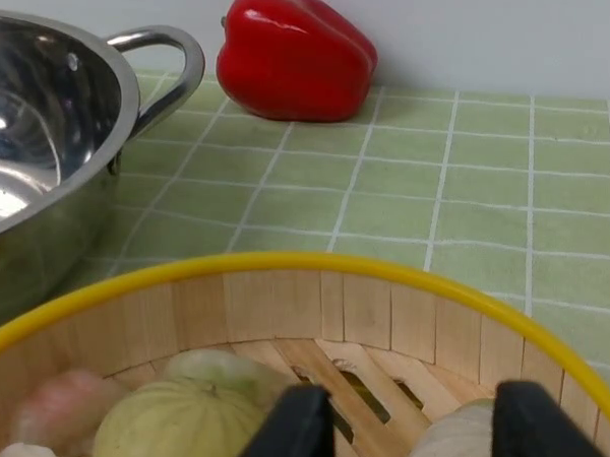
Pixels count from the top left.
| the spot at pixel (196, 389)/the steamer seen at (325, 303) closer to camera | The spot at pixel (196, 389). |
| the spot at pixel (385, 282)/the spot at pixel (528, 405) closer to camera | The spot at pixel (528, 405). |
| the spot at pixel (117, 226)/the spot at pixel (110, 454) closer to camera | The spot at pixel (110, 454). |
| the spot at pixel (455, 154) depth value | 468 mm. |
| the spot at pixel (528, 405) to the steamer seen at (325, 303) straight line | 227 mm. |
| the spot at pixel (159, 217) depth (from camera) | 435 mm. |
